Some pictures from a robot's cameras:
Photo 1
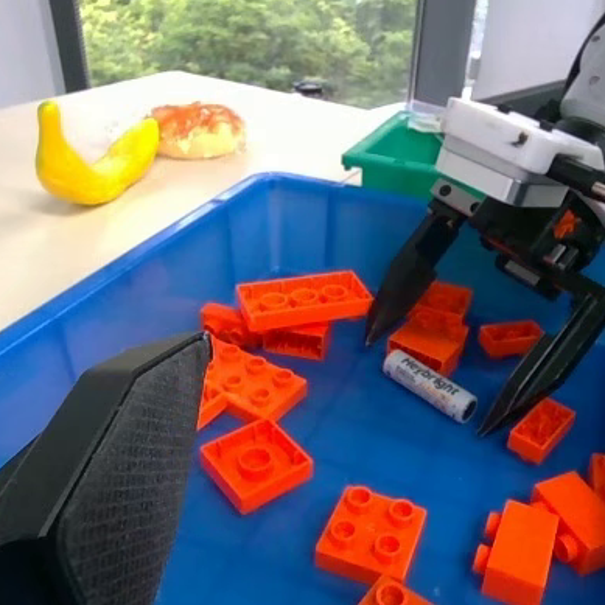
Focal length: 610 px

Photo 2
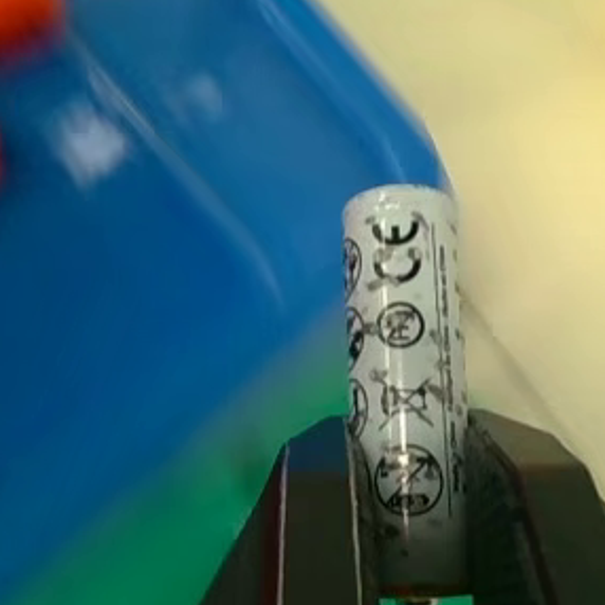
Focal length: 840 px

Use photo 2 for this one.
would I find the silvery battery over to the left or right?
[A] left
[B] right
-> [B] right
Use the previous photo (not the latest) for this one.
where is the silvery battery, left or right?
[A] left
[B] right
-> [B] right
